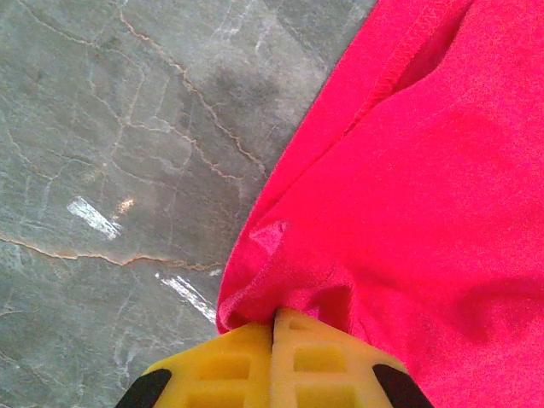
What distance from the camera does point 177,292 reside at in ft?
0.397

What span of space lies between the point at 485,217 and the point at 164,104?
120 millimetres

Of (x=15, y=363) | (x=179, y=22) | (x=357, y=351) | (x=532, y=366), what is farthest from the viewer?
(x=532, y=366)

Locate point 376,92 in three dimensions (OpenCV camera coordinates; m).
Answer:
(0.034, -0.036, 0.108)

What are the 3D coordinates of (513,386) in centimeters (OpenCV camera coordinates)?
(10.5, 7.9, 14.5)

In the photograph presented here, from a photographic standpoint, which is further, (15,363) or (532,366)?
(532,366)

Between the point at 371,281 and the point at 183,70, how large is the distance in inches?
3.83

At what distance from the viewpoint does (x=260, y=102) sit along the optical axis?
10.8cm

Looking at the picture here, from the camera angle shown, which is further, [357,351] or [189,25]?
[189,25]

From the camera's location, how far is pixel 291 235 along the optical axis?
0.111 m

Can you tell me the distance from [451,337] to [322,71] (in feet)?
0.363

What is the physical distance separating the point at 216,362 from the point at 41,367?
3.68 inches

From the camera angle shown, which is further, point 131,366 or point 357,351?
point 131,366

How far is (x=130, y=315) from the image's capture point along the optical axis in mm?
121

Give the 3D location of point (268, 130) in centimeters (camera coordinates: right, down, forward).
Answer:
(-0.1, -2.4, 11.0)

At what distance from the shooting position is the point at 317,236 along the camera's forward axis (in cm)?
11.7

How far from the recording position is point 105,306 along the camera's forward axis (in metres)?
0.119

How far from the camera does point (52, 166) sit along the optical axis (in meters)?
0.105

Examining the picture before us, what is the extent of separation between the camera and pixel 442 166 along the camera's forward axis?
0.118 metres

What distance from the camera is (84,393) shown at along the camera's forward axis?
127mm

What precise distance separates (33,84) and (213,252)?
0.075m

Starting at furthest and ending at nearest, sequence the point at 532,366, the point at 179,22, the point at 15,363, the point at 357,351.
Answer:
the point at 532,366, the point at 15,363, the point at 179,22, the point at 357,351

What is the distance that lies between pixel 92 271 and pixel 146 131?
5.3 cm
